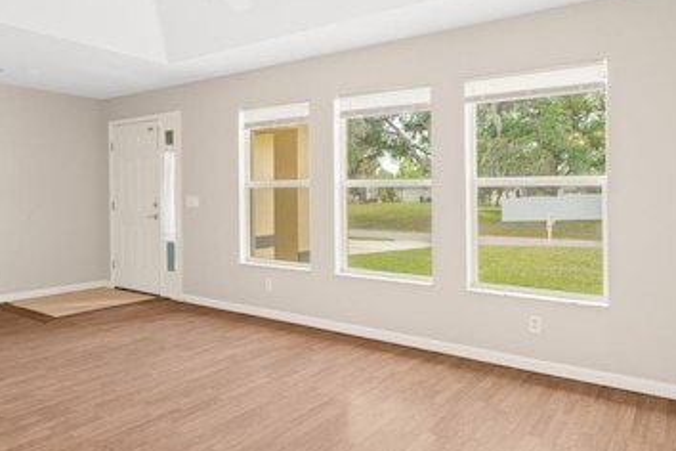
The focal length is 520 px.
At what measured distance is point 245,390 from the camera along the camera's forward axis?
11.6 ft

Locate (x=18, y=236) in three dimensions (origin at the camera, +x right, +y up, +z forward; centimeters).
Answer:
(-394, -12, 632)

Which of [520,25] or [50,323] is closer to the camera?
[520,25]

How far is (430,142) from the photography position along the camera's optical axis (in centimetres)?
434

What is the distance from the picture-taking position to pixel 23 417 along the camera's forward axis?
309cm

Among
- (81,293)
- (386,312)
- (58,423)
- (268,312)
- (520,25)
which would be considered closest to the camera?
(58,423)

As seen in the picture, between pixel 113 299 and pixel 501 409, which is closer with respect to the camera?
pixel 501 409

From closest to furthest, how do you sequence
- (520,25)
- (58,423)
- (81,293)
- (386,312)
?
(58,423) → (520,25) → (386,312) → (81,293)

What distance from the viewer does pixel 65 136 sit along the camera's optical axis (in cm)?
673

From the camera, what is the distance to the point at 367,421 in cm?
307

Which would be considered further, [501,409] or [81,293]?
[81,293]

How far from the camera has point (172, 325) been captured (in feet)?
17.1

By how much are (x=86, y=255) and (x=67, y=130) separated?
1681 mm

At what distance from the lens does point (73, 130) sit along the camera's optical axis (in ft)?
22.3

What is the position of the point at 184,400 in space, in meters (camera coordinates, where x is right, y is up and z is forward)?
(-0.98, -1.10, 3.36)

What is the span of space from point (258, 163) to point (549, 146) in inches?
125

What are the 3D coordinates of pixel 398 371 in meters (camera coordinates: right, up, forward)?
(0.43, -1.05, 3.90)

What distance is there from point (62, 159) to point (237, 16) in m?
3.86

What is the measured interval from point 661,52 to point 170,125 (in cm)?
506

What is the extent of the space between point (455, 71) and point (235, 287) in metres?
3.26

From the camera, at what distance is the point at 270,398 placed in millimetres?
3401

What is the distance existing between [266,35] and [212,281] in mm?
2941

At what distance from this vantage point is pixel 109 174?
7.17 metres
